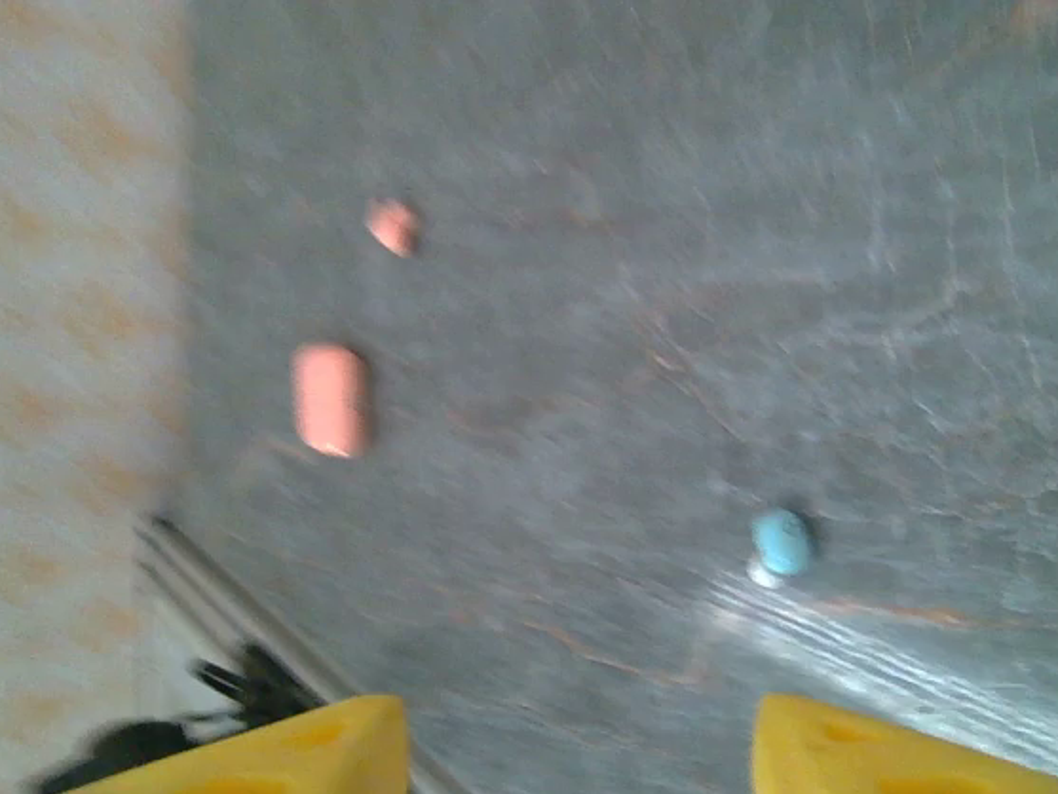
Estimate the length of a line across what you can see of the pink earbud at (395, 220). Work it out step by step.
Actual span ≈ 2.3 cm
Endpoints: (383, 246), (404, 203)
Apparent span = √((404 − 383)² + (246 − 203)²) = 48 px
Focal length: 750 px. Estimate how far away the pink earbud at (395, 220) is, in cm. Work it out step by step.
Depth = focal length × actual span / apparent span = 750 × 2.3 / 48 = 35.9 cm
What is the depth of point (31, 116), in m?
0.538
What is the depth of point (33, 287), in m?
0.569
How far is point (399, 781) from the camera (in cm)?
9.0
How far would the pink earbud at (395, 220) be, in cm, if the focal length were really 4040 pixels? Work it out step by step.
Depth = focal length × actual span / apparent span = 4040 × 2.3 / 48 = 193.6 cm
